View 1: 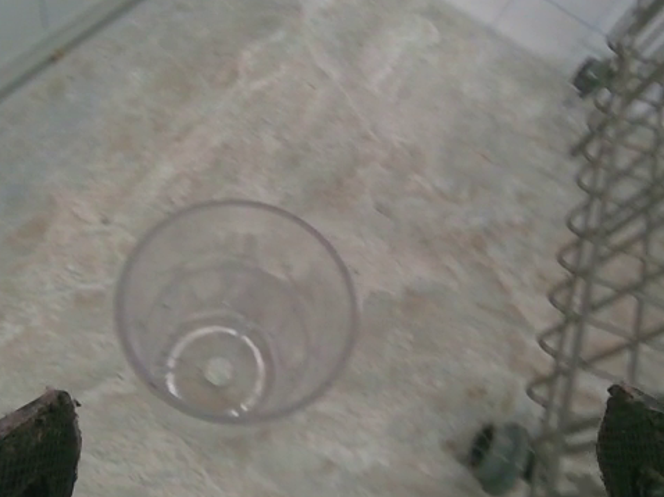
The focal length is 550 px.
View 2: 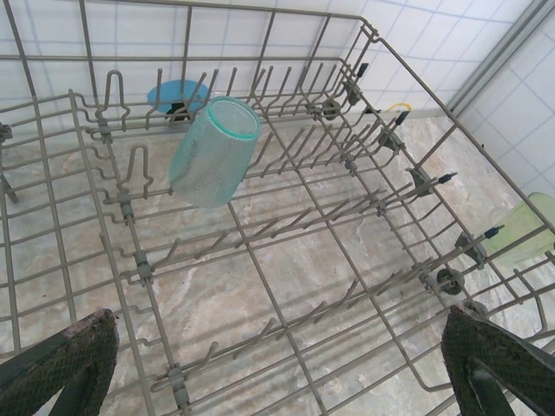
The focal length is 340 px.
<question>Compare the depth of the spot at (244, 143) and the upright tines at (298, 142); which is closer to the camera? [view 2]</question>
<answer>The spot at (244, 143) is in front.</answer>
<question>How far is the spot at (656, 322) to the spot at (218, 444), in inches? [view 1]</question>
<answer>roughly 11.6 in</answer>
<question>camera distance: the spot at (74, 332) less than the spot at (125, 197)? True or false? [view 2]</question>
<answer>true</answer>
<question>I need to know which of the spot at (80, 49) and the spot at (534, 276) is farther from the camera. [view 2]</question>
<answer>The spot at (534, 276) is the farther one.</answer>
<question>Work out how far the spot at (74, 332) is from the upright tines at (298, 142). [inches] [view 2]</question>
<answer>The distance is about 19.2 in.</answer>
